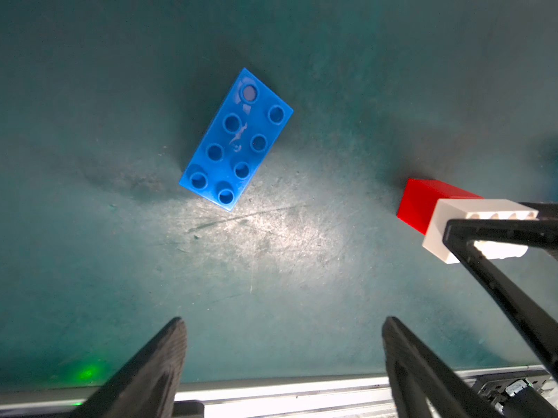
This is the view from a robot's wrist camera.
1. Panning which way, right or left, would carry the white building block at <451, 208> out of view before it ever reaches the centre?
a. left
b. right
a. left
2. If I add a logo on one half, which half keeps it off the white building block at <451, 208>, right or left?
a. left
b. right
a. left
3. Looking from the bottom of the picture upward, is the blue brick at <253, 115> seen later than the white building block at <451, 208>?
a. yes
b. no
a. yes
